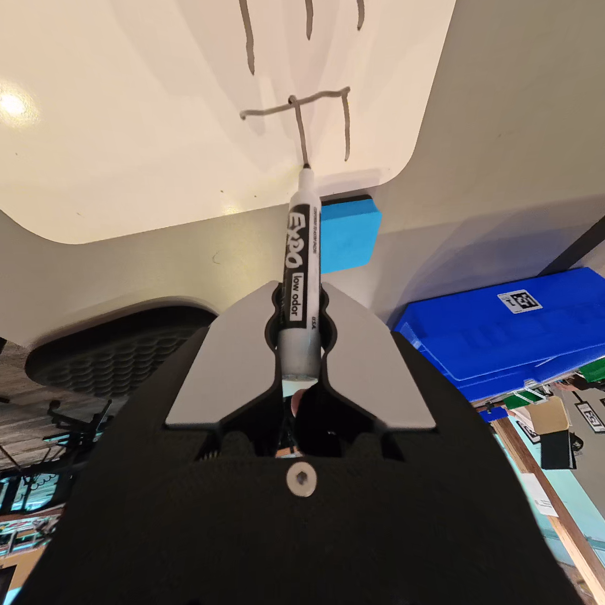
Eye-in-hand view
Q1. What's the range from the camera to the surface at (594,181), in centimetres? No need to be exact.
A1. Around 22 centimetres

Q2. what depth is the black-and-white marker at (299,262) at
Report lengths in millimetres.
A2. Around 112 millimetres

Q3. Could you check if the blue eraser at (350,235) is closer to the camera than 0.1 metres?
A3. No

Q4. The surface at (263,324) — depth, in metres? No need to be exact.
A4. Around 0.10 metres

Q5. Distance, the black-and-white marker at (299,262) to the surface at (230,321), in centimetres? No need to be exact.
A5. Around 4 centimetres

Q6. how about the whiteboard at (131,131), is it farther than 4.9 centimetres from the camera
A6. Yes

